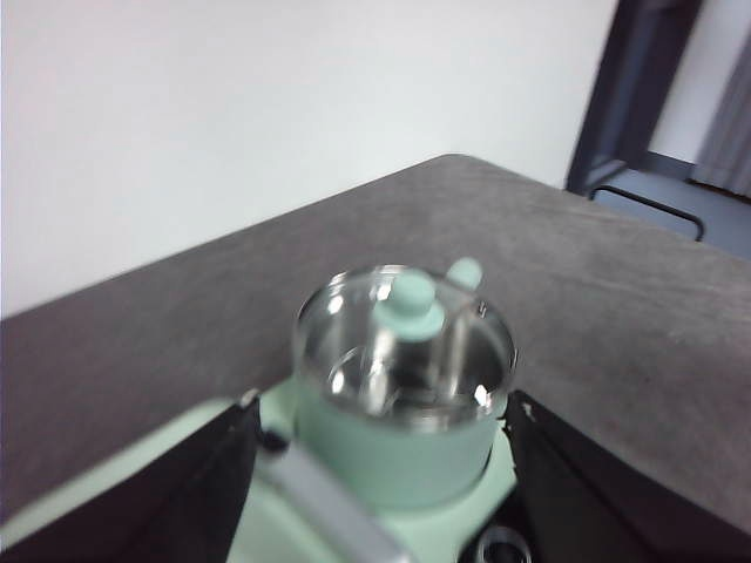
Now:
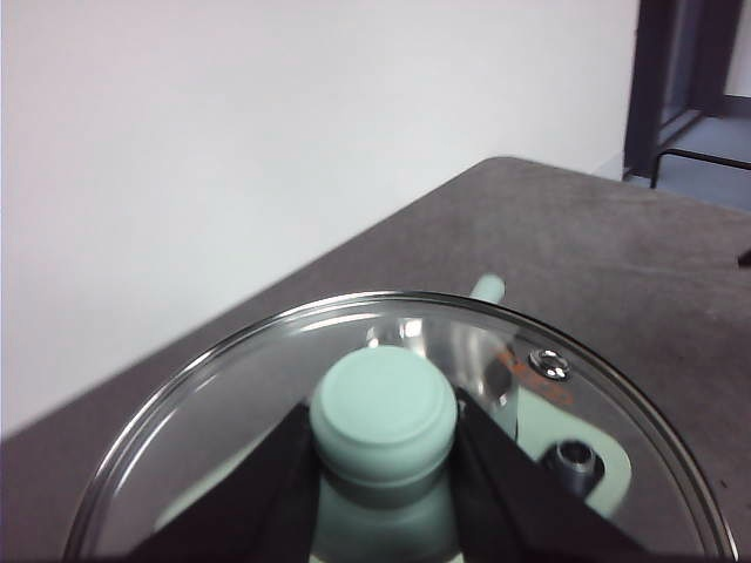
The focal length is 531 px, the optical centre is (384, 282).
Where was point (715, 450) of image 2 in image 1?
[688, 481]
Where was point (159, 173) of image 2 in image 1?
[72, 76]
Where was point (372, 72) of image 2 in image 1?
[346, 25]
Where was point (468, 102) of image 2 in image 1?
[437, 89]
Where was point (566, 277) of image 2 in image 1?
[526, 281]
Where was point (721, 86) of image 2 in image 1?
[646, 143]
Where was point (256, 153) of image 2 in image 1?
[199, 82]
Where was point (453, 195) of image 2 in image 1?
[409, 183]
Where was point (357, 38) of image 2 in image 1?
out of view
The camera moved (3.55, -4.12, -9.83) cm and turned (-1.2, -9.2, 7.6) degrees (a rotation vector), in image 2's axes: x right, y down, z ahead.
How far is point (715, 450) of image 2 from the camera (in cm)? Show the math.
In image 1: (688, 481)
Lens distortion: small
Corrected for the turn = (688, 481) rotated by (1.2, 9.2, -7.6) degrees = (838, 439)
Parallax in x = 838 - 715 = 123 px
Pixels from centre = 838 - 384 = 454 px
Depth = (focal length × move right - pixels from centre × move ahead) / parallax = (531 × 3.55 - 454 × (-9.83)) / 123 = (1885.05 - (-4462.82)) / 123 = 6347.87 / 123 = 51.6 cm
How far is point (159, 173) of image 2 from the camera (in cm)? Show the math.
In image 1: (72, 76)
Lens distortion: small
Corrected for the turn = (72, 76) rotated by (1.2, 9.2, -7.6) degrees = (153, 115)
Parallax in y = 115 - 173 = -58 px
Pixels from centre = 115 - 282 = -167 px
Depth = (focal length × move down - pixels from centre × move ahead) / parallax = (531 × (-4.12) - (-167) × (-9.83)) / (-58) = (-2187.72 - 1641.61) / (-58) = -3829.33 / (-58) = 66.0 cm
